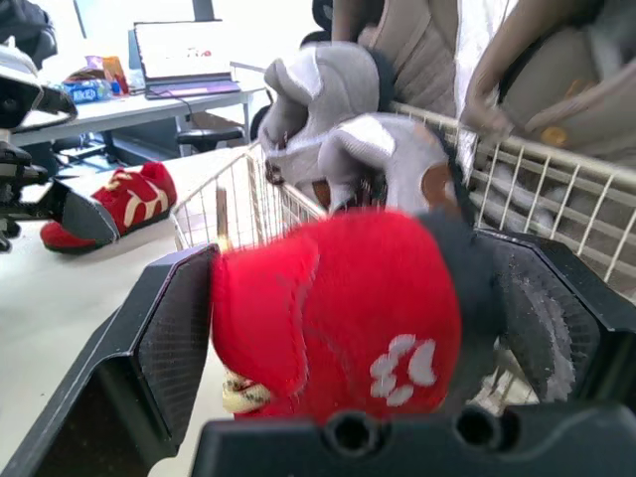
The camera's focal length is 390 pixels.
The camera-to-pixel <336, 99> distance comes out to twenty-one centimetres.
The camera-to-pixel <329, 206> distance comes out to twenty-two centimetres.
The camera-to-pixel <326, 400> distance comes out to eight centimetres.
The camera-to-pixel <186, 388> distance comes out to eight centimetres.
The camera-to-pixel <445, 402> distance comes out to nine centimetres.
